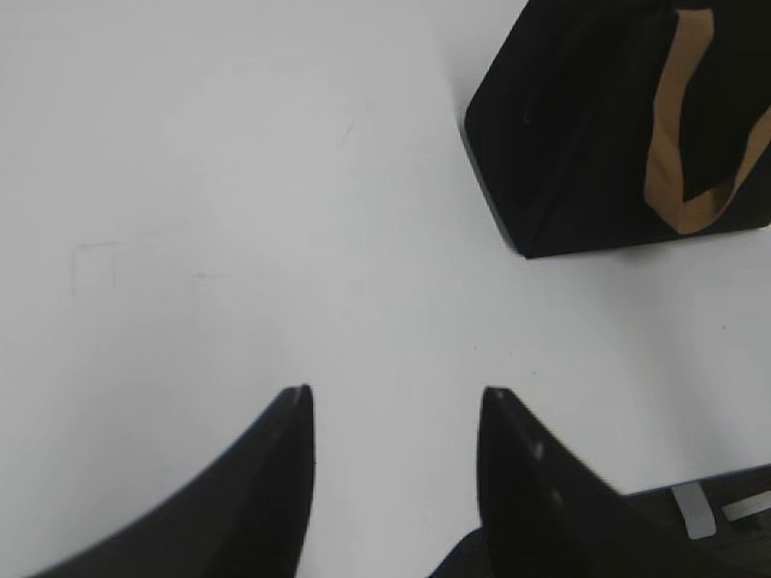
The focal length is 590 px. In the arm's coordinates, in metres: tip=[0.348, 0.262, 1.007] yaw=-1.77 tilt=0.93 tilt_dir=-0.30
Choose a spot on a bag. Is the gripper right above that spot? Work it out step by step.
Bag: at (601, 133)
Going straight down, the gripper lands at: (334, 565)
Offset right in the image ≈ 0.138 m
Offset up in the image ≈ 0.220 m
Image right, in the arm's axes = (cos(yaw), sin(yaw)) = (cos(-1.77), sin(-1.77)) = (-0.198, -0.980)
Image up, in the arm's axes = (-sin(yaw), cos(yaw)) = (0.980, -0.198)
Move = offset right × image right + offset up × image up = 0.138 × (-0.198, -0.980) + 0.220 × (0.980, -0.198) = (0.188, -0.179) m
Goal = tip + move = (0.348, 0.262) + (0.188, -0.179) = (0.536, 0.083) m
Distance to move = √(0.188² + (-0.179)²) = 0.260 m
Lined up (within 0.02 m)? 0.260 ≥ 0.02, so no
